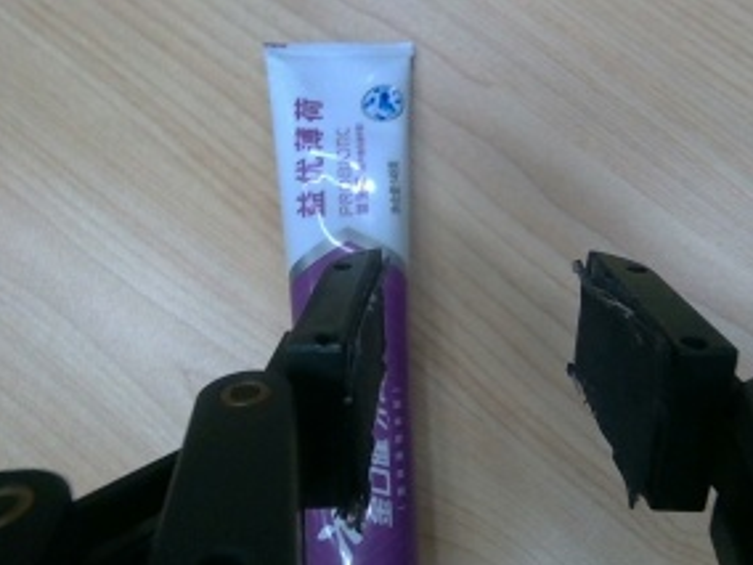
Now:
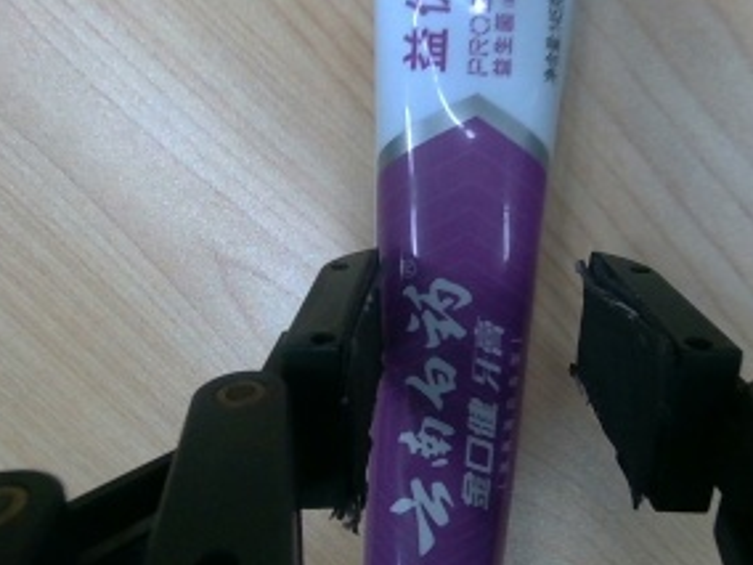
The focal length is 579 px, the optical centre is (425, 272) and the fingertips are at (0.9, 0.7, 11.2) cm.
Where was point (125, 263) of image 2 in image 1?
[114, 385]
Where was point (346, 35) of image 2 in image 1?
[265, 204]
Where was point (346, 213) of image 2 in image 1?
[274, 324]
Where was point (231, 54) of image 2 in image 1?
[188, 226]
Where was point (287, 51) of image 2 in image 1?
[227, 219]
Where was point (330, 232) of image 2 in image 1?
[264, 340]
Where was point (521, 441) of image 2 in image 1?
[414, 472]
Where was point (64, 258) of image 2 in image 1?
[67, 387]
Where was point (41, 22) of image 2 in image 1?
[57, 221]
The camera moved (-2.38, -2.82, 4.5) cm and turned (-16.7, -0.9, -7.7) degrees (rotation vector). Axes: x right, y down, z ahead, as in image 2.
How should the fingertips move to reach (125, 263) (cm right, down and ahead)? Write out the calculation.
Match in image 1: (114, 385)
Lens distortion: small
With the camera's turn undone = (114, 385) rotated by (16.7, 0.9, 7.7) degrees = (126, 173)
Shift in y = 173 - 263 = -90 px
Pixels from centre = 173 - 272 = -99 px
Depth = (focal length * move down - pixels from centre * move ahead) / shift = (579 * (-2.82) - (-99) * 4.5) / (-90) = (-1632.78 - (-445.5)) / (-90) = -1187.28 / (-90) = 13.2 cm
Right of the camera = (x - centre x) * depth / focal length = (125 - 425) * 13.2 / 579 = -6.8 cm
Down from the camera = (y - centre y) * depth / focal length = (263 - 272) * 13.2 / 579 = -0.2 cm
From the fingertips = (right, down, depth) - fingertips = (-6.8, -0.2, 13.2) - (0.9, 0.7, 11.2) = (-7.7, -0.9, 2.0) cm
Would closing now pinch that exact spot? no
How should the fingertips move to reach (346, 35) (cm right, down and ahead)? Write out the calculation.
Match in image 1: (265, 204)
Lens distortion: small
With the camera's turn undone = (265, 204) rotated by (16.7, 0.9, 7.7) degrees = (285, 0)
Shift in x = 285 - 346 = -61 px
Pixels from centre = 285 - 425 = -140 px
Depth = (focal length * move right - pixels from centre * move ahead) / shift = (579 * (-2.38) - (-140) * 4.5) / (-61) = (-1378.02 - (-630)) / (-61) = -748.02 / (-61) = 12.3 cm
Right of the camera = (x - centre x) * depth / focal length = (346 - 425) * 12.3 / 579 = -1.7 cm
Down from the camera = (y - centre y) * depth / focal length = (35 - 272) * 12.3 / 579 = -5.0 cm
From the fingertips = (right, down, depth) - fingertips = (-1.7, -5.0, 12.3) - (0.9, 0.7, 11.2) = (-2.6, -5.7, 1.1) cm
Would closing now pinch that exact spot? no
